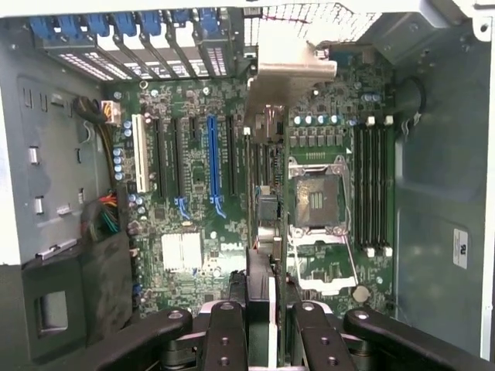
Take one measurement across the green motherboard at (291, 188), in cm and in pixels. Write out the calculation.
Real size ≈ 30.3 cm
Endpoints: (129, 203), (393, 179)
Apparent size = sqrt((393 - 129)^2 + (203 - 179)^2) = 265 px
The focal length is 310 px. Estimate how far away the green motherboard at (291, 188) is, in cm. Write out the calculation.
Depth = focal length * real size / apparent size = 310 * 30.3 / 265 = 35.4 cm
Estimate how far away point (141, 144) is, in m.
0.335
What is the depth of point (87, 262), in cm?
25.2
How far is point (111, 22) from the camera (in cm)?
22.4
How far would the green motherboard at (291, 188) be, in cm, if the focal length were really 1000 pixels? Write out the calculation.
Depth = focal length * real size / apparent size = 1000 * 30.3 / 265 = 114.3 cm
